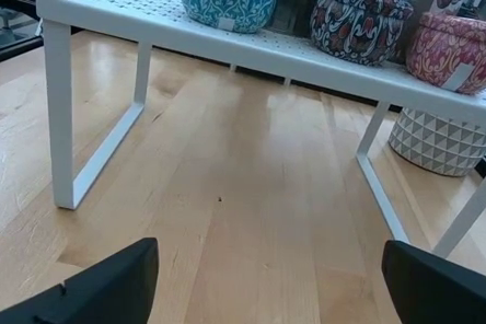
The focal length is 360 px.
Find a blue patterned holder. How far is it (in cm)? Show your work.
Pixel: (246, 22)
Opposite edges: (188, 16), (270, 16)
Apparent span = 270 - 188 = 82 px
True span ≈ 5.0 cm
Distance from the camera = focal length * true span / apparent span = 360 * 5.0 / 82 = 22.0 cm
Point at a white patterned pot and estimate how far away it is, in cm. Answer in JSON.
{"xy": [443, 143], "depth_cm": 47.9}
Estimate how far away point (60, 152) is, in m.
0.249
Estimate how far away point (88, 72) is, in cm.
50.8
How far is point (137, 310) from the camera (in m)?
0.090
